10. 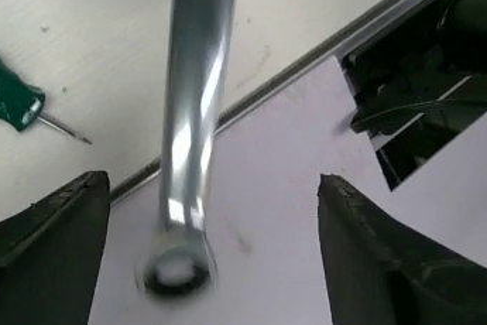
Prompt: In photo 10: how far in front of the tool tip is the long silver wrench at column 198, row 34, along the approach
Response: About 0.044 m.

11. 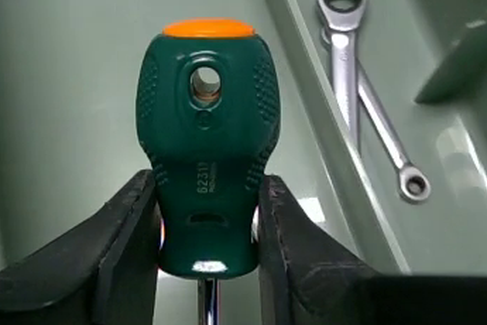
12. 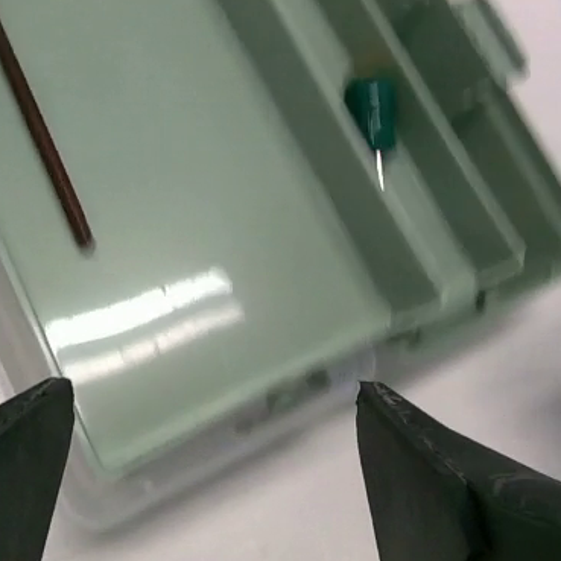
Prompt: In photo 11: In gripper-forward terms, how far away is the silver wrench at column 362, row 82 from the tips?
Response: 0.180 m more.

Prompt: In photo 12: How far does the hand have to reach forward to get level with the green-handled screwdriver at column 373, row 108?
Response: About 0.273 m.

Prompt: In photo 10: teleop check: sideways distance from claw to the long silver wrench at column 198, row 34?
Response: Best guess: 0.005 m to the left.

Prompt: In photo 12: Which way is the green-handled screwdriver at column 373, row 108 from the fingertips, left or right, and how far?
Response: Should be 0.094 m to the right.

